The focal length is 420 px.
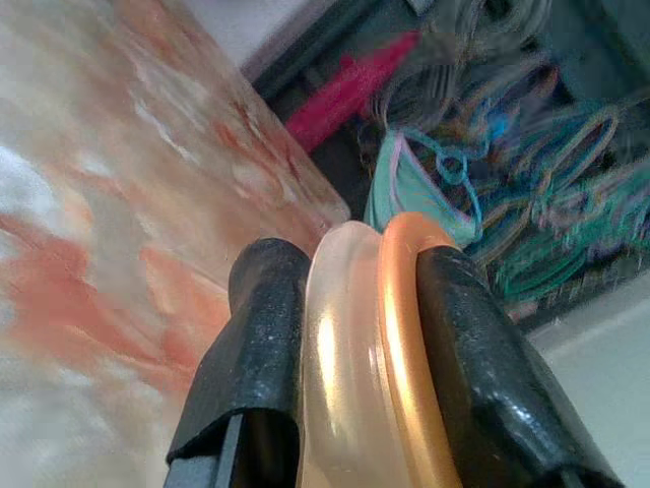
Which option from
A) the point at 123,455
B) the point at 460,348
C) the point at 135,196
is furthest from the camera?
the point at 135,196

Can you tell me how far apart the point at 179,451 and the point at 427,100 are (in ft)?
2.735

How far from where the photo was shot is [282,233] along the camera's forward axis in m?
0.478

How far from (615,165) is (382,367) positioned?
0.910m

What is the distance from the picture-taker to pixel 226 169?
457 mm

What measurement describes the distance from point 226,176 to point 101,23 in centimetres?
19.8

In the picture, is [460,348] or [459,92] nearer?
[460,348]

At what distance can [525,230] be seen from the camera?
796mm

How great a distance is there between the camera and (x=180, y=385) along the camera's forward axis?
0.224 meters

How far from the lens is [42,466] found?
149mm

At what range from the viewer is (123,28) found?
45.9 cm

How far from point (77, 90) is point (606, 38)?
945 mm

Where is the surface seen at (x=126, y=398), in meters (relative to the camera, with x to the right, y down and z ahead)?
(-0.096, 0.073, 0.193)

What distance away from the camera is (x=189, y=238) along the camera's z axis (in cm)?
31.6

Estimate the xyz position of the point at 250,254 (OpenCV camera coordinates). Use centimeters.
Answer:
(-2.0, 0.3, 10.3)

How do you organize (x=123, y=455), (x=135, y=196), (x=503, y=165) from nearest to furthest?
(x=123, y=455) → (x=135, y=196) → (x=503, y=165)

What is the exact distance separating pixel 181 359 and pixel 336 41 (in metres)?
0.768

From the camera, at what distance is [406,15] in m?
0.815

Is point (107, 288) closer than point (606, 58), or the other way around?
point (107, 288)

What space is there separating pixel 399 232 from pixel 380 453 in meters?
0.046

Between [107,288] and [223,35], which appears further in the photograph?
[223,35]

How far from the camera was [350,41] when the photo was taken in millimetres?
835

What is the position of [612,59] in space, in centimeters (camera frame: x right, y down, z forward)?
(56.6, -36.8, 81.9)
